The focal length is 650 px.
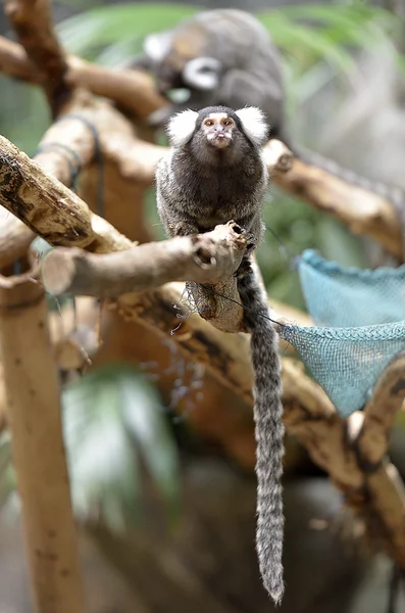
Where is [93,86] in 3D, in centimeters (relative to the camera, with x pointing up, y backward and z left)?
(92, -273, 46)

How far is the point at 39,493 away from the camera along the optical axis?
6.43 feet

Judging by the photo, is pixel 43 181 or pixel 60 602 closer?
pixel 43 181

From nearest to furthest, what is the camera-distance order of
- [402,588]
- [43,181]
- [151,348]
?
[43,181] < [402,588] < [151,348]

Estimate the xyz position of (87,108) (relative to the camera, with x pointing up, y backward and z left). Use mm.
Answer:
(801, -2652, 468)

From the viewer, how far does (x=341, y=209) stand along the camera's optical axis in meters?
2.67

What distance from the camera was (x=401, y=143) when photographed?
4.27 metres

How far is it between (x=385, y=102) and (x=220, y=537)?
308 cm

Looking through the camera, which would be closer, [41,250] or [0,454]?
[41,250]

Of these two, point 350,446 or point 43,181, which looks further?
point 350,446

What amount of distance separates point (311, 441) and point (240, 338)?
0.50 metres

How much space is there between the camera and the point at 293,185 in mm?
2752

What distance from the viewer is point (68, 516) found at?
2.02 meters

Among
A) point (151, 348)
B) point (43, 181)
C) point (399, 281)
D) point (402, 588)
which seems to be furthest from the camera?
point (151, 348)

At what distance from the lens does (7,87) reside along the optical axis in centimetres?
399

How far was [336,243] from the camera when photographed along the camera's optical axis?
3.57 metres

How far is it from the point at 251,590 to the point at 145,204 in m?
1.91

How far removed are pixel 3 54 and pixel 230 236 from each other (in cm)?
205

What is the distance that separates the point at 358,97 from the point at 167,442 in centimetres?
296

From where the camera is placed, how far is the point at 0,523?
3178 mm

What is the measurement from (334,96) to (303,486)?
9.63 feet

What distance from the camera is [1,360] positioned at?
1923mm

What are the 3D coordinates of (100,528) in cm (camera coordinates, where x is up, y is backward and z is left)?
(-102, -300, 47)
